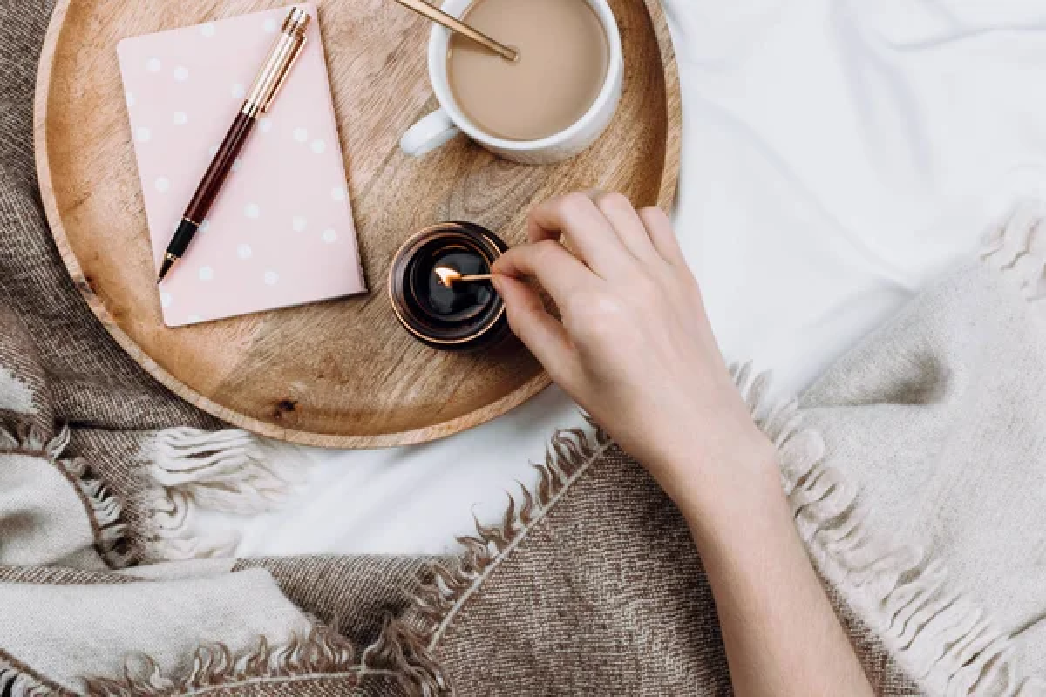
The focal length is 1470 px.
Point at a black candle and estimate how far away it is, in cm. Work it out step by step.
Position in the image: (450, 295)
Endpoints: (434, 225), (462, 349)
Span in pixels = sqrt((462 - 434)**2 + (349 - 225)**2) = 127 px
Actual span ~ 6.1 cm
Depth = focal length * actual span / span in pixels = 1470 * 6.1 / 127 = 70.6 cm
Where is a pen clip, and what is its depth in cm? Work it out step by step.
Position in the image: (285, 75)
Endpoints: (264, 112), (305, 37)
Span in pixels = sqrt((305 - 264)**2 + (112 - 37)**2) = 85 px
Actual span ~ 4.3 cm
Depth = focal length * actual span / span in pixels = 1470 * 4.3 / 85 = 74.4 cm
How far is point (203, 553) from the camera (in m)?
0.80
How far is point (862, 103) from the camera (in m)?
0.79
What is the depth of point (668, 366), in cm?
63.3
